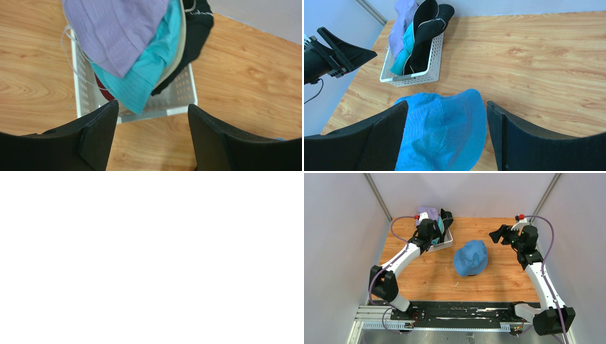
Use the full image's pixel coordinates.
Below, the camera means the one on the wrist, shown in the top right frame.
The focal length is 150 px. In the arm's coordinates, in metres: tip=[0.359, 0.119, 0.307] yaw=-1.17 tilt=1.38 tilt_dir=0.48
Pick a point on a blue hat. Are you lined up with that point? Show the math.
Blue hat: pixel (446, 136)
Where the gripper would land if it went straight down: (495, 143)
Gap right in the picture ≈ -0.043 m
Gap up in the picture ≈ -0.011 m, after correcting for the viewing angle (in raw pixels, the point is above the landing spot)
Picture right, in the arm's axes = (cos(yaw), sin(yaw)) = (cos(-1.17), sin(-1.17)) = (0.390, -0.921)
Picture up, in the arm's axes = (-sin(yaw), cos(yaw)) = (0.921, 0.390)
Move = gap right × picture right + gap up × picture up = -0.043 × (0.390, -0.921) + (-0.011) × (0.921, 0.390) = (-0.027, 0.035) m
Goal = tip + move = (0.359, 0.119) + (-0.027, 0.035) = (0.332, 0.154) m
Length of the move = √((-0.027)² + 0.035²) = 0.044 m
Lined up (within 0.02 m)? 0.044 ≥ 0.02, so no
